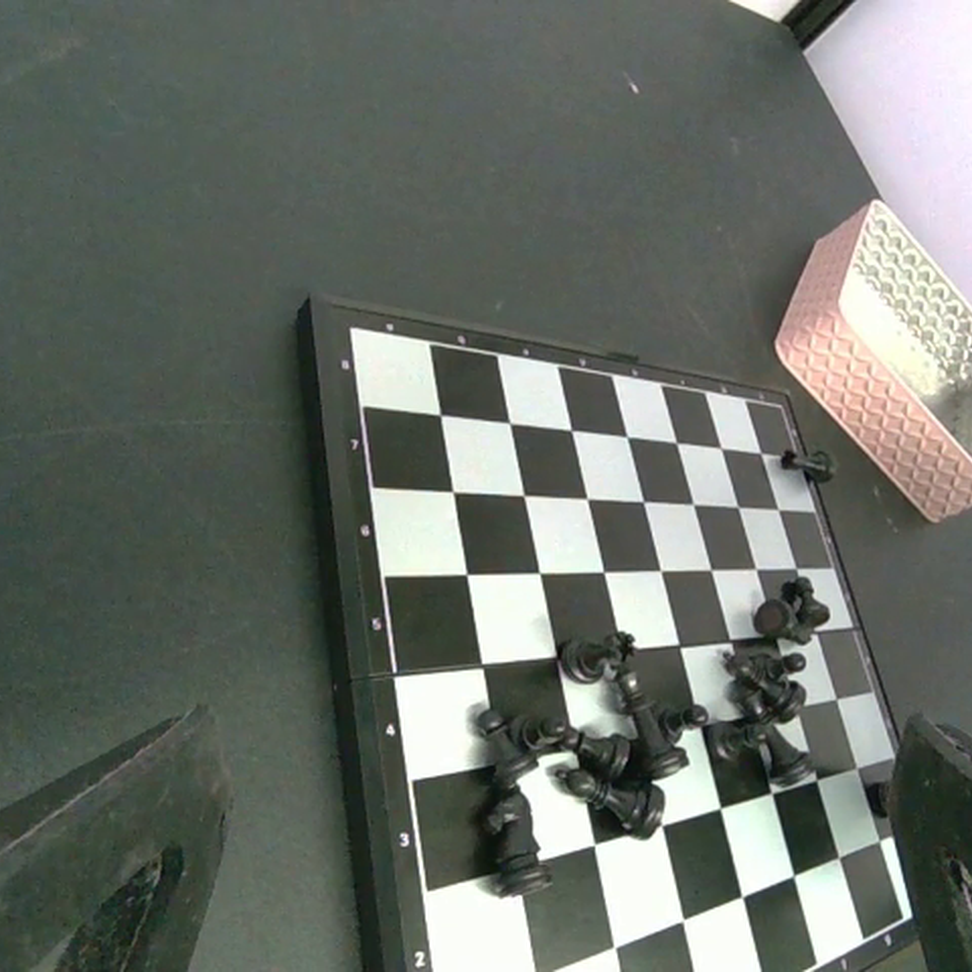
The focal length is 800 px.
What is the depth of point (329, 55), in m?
0.364
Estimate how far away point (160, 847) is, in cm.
8.1
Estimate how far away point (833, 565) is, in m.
0.414
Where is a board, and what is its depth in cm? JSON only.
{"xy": [525, 495], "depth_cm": 31.0}
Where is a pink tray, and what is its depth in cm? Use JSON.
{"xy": [845, 322], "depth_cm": 46.3}
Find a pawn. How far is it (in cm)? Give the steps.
Pixel: (638, 808)
Edge pixels: (575, 797), (663, 815)
Apparent size = √((663 - 575)² + (815 - 797)²) = 90 px
Actual size ≈ 3.0 cm
Depth = focal length · actual size / apparent size = 800 · 3.0 / 90 = 26.7 cm
